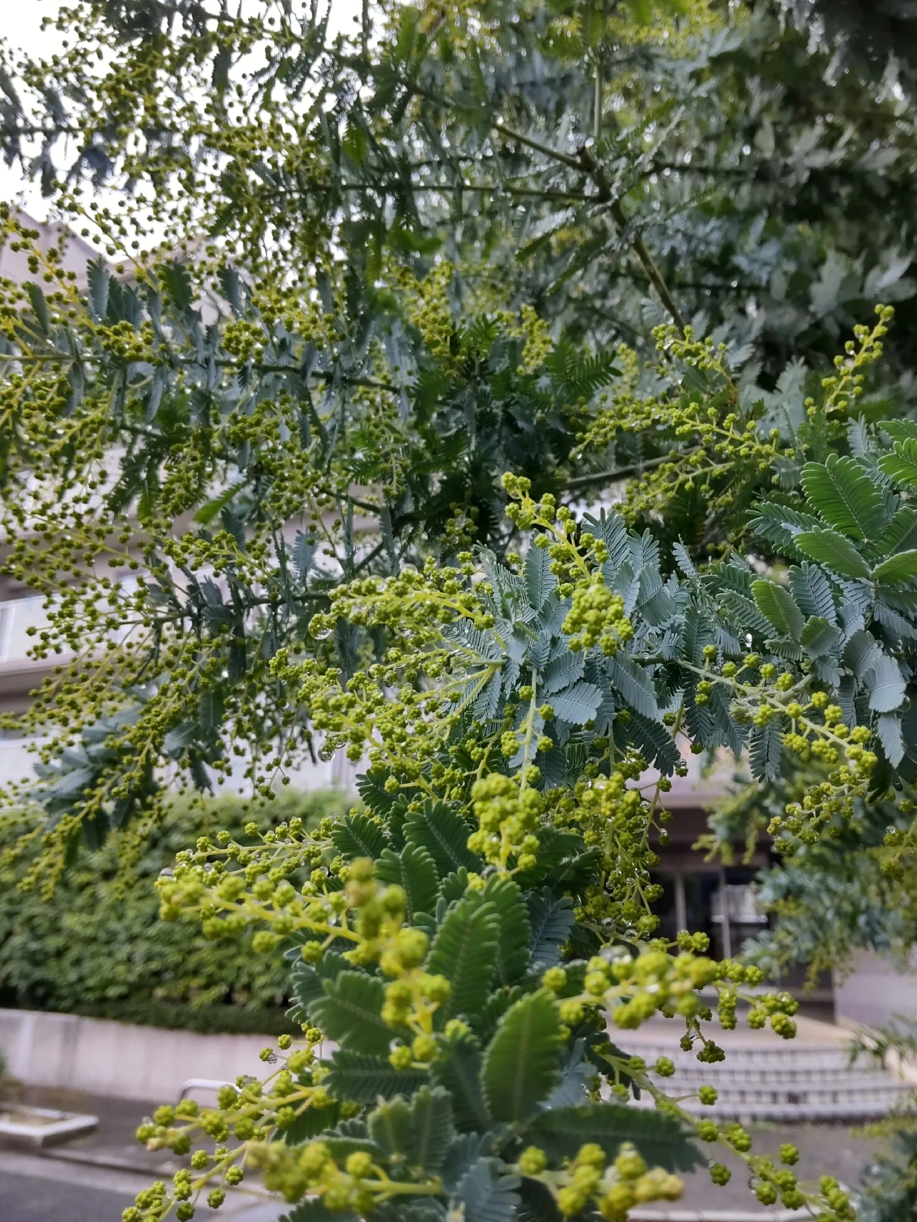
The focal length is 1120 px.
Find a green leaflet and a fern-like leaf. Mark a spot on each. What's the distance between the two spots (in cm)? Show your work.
Green leaflet: pixel (612, 1133), depth ≈ 17.3 cm
Fern-like leaf: pixel (523, 1057), depth ≈ 17.3 cm
Difference in the image plane ≈ 1.8 cm
Depth difference = 17.3 - 17.3 = 0.0 cm
Straight-line distance = √(difference in the image plane² + depth difference²) = √(1.8² + 0.0²) = 1.8 cm
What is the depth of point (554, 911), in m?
0.23
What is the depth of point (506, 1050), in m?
0.17
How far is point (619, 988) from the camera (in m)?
0.17
